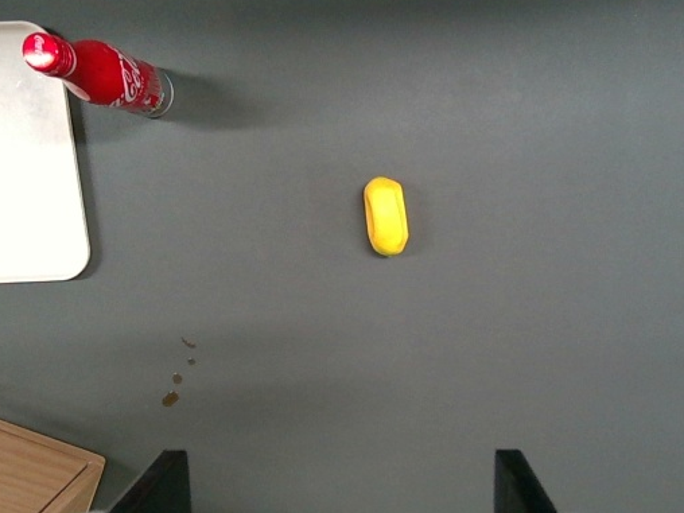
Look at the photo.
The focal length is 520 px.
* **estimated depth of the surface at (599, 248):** 58 cm
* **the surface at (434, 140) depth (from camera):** 57 cm
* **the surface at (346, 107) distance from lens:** 56 cm
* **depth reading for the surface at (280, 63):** 56 cm
